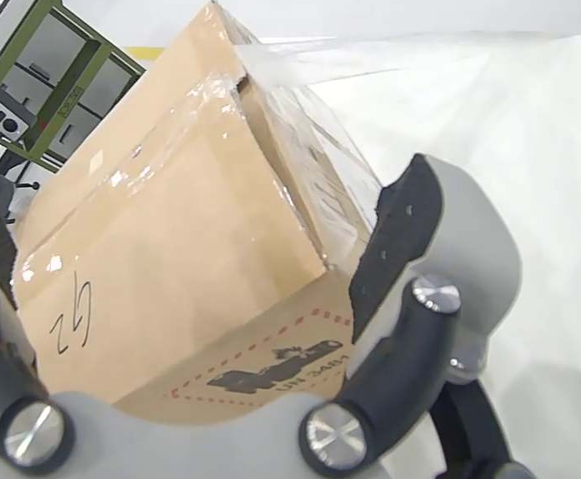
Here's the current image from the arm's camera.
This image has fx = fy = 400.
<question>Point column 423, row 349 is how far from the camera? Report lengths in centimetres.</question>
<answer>7.5</answer>
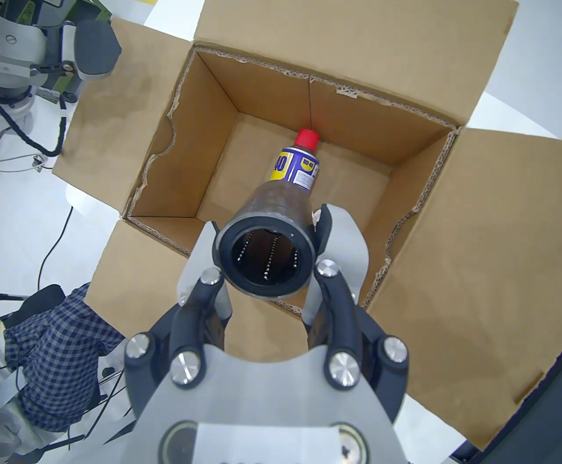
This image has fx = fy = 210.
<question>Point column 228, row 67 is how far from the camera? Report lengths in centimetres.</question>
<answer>25.1</answer>
